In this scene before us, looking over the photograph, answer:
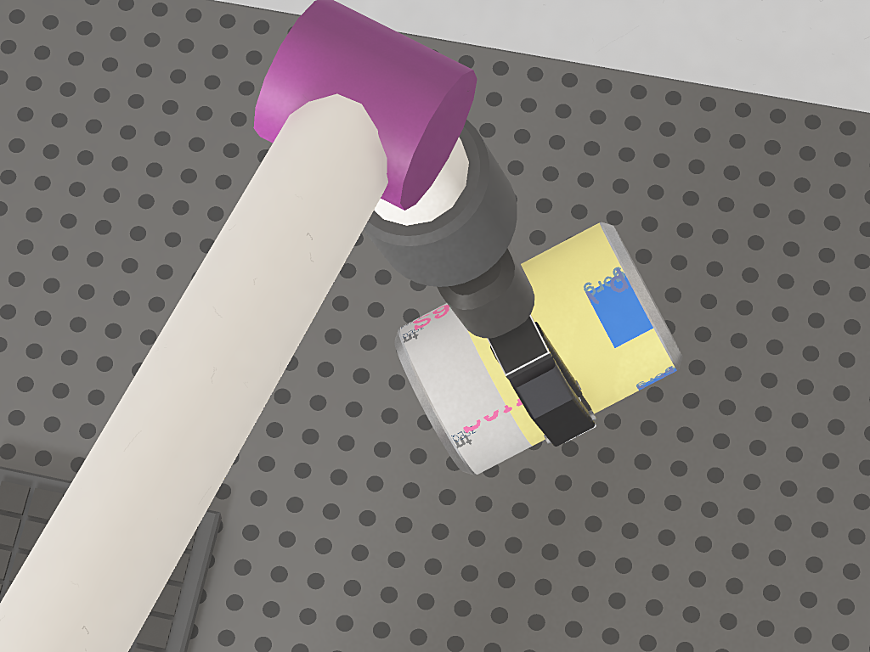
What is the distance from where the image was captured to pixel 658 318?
1348 millimetres

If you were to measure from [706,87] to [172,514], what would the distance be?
2.877ft

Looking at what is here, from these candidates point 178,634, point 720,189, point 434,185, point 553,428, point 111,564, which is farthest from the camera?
point 720,189

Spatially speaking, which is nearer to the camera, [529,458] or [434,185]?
[434,185]

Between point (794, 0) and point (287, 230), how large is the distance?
1652 mm

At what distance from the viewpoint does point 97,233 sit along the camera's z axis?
1777 mm

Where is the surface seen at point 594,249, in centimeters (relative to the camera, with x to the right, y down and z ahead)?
(6.9, -3.4, 135.7)

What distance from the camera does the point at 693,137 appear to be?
1796 millimetres

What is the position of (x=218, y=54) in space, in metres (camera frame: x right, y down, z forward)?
(-0.126, -0.159, 1.819)

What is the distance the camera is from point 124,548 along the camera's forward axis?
973 millimetres

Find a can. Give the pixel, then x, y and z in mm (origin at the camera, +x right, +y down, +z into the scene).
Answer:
(579, 325), at (63, 0, 1346)

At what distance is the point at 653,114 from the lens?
180.2 centimetres

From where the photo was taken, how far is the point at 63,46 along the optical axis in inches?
71.73

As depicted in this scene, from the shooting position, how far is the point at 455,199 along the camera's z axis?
1168 mm

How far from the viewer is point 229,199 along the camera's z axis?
5.853 ft

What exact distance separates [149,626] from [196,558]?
0.046 meters

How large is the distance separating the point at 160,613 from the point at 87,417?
12.8 cm

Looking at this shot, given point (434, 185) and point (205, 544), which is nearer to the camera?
point (434, 185)
